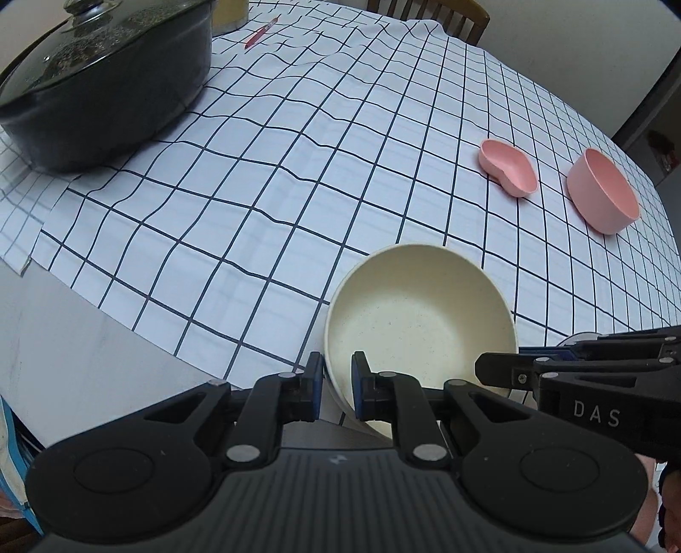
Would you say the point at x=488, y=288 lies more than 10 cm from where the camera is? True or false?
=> True
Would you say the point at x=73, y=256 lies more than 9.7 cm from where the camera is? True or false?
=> True
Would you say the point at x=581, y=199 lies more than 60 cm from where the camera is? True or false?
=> False
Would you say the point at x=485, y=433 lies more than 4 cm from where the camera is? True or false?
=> True
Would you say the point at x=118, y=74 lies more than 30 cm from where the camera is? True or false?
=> False
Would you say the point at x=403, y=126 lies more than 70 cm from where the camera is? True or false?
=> False
